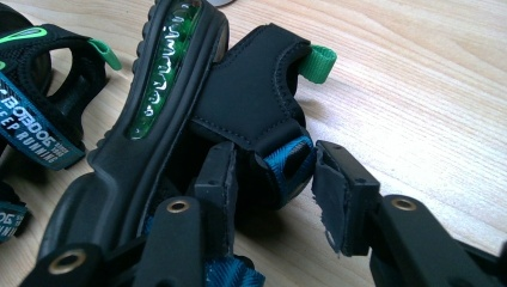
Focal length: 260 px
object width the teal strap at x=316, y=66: 1.5 cm
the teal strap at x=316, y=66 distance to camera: 13.6 cm
